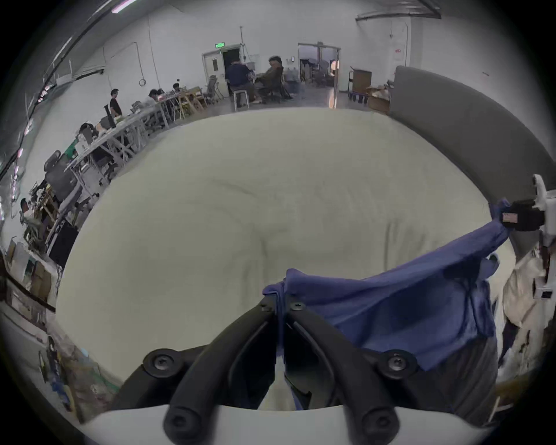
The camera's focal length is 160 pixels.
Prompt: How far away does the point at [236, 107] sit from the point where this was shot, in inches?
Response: 125.5 in.

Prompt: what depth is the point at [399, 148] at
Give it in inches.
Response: 23.5 in.

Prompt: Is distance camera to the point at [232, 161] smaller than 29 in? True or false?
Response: True.

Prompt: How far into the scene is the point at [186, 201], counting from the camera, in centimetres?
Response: 41.2 cm.

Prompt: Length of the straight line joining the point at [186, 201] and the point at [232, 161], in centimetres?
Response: 21.2 cm.

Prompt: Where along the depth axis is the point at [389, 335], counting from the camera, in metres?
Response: 0.139 m.

